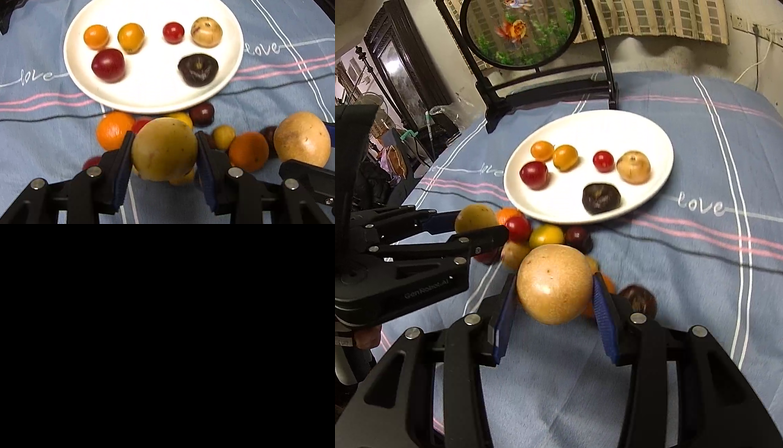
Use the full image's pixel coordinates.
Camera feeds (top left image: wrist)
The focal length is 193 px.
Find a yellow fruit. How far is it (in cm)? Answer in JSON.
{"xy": [163, 149], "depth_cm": 9.3}
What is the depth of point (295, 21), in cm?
30.9
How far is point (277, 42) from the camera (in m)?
0.283
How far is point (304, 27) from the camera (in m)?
0.300
